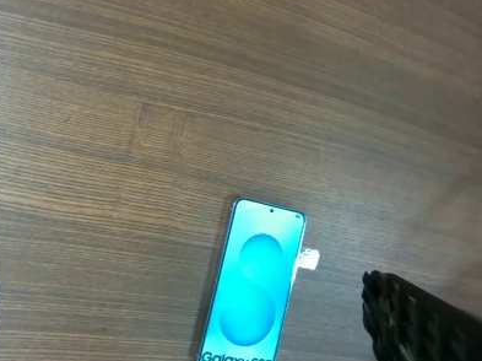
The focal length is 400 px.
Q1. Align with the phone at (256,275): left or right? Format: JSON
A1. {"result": "right"}

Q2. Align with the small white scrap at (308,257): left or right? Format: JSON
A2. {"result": "right"}

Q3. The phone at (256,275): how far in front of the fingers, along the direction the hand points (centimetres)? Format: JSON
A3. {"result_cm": 18.5}

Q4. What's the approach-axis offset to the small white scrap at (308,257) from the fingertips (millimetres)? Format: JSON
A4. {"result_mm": 212}

